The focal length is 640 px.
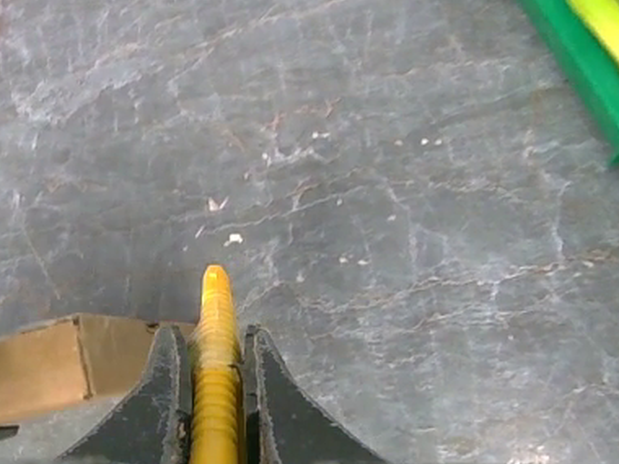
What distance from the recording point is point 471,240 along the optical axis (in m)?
0.341

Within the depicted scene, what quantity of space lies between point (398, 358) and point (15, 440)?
0.790 feet

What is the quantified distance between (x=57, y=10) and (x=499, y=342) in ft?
1.178

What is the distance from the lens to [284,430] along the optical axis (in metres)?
0.087

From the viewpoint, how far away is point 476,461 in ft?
1.040

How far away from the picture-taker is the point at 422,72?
1.201 feet

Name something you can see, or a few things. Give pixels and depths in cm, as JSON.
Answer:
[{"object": "thin yellow ridged stick", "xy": [217, 365], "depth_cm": 12.2}]

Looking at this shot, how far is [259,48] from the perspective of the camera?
0.393 metres

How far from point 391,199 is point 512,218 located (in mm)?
61

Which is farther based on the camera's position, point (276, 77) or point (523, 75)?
point (276, 77)

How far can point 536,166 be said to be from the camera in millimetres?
342

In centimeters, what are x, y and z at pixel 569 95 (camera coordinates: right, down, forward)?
(13.1, -6.9, 34.6)

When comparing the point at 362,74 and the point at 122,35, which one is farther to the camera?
the point at 122,35

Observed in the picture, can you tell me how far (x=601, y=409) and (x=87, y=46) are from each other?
0.372 m

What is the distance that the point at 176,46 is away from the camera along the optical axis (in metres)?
0.407

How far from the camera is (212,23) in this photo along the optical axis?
1.326 feet

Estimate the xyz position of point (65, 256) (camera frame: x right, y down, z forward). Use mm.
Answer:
(-156, 15, 393)
